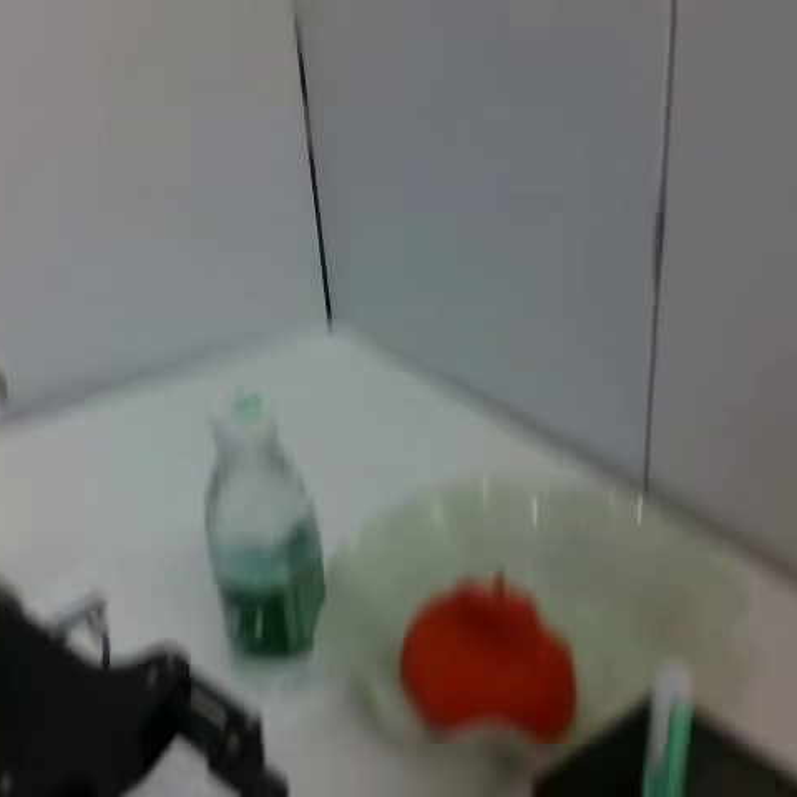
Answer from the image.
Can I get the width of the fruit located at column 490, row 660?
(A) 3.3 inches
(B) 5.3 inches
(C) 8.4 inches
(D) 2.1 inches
A
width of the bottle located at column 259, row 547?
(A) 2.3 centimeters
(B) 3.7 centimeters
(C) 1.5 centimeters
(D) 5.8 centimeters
D
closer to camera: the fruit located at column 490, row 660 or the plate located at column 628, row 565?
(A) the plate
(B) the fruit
B
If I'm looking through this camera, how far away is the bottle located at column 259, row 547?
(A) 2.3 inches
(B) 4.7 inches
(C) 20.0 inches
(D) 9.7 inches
C
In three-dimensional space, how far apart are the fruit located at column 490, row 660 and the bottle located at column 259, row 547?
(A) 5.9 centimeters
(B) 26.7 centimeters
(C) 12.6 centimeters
C
